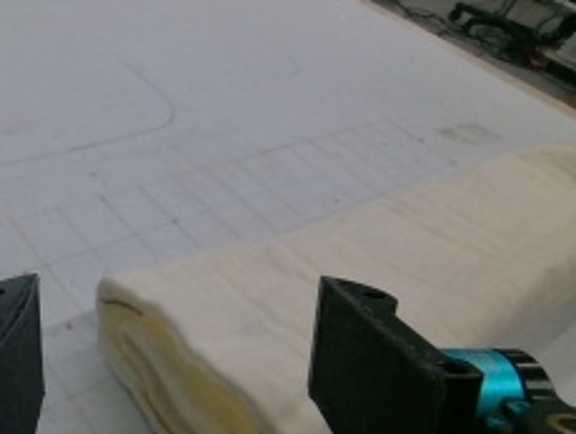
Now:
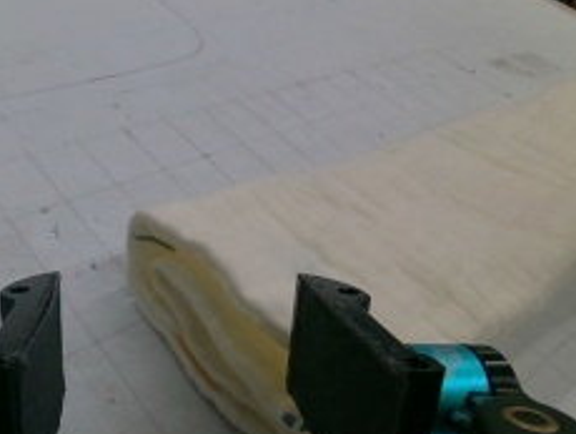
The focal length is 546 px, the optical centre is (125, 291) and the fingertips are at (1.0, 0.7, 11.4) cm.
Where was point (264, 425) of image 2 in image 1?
out of view
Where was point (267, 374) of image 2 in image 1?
[217, 427]
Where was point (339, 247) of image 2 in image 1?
[285, 307]
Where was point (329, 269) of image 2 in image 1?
[274, 325]
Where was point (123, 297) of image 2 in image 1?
[95, 355]
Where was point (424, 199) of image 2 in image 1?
[367, 267]
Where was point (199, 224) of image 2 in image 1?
[158, 287]
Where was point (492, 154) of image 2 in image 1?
[428, 223]
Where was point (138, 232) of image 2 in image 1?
[105, 296]
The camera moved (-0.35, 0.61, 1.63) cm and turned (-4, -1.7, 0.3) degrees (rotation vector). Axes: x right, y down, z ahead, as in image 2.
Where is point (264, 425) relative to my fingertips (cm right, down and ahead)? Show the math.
In image 1: out of view, so can't triangulate
Depth ≈ 11.9 cm
Right of the camera = (x - centre x) × depth / focal length = (264 - 125) × 11.9 / 546 = 3.0 cm
Down from the camera = (y - centre y) × depth / focal length = (425 - 291) × 11.9 / 546 = 2.9 cm
Offset = (right, down, depth) - fingertips = (3.0, 2.9, 11.9) - (1.0, 0.7, 11.4) = (2.0, 2.2, 0.5) cm
Would closing now pinch that exact spot? no
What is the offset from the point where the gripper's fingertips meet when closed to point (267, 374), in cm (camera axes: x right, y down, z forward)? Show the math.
In image 1: (217, 427)
Lens distortion: small
With the camera's turn undone = (217, 427) rotated by (4, 1.7, -0.3) degrees = (233, 387)
Disparity in x = 233 - 267 = -34 px
Pixels from centre = 233 - 125 = 108 px
Depth = (focal length × move right - pixels from centre × move ahead) / disparity = (546 × (-0.35) - 108 × 1.63) / (-34) = (-191.1 - 176.04) / (-34) = -367.14 / (-34) = 10.8 cm
Right of the camera = (x - centre x) × depth / focal length = (267 - 125) × 10.8 / 546 = 2.8 cm
Down from the camera = (y - centre y) × depth / focal length = (374 - 291) × 10.8 / 546 = 1.6 cm
Offset = (right, down, depth) - fingertips = (2.8, 1.6, 10.8) - (1.0, 0.7, 11.4) = (1.8, 0.9, -0.6) cm
Would closing now pinch that exact spot? yes
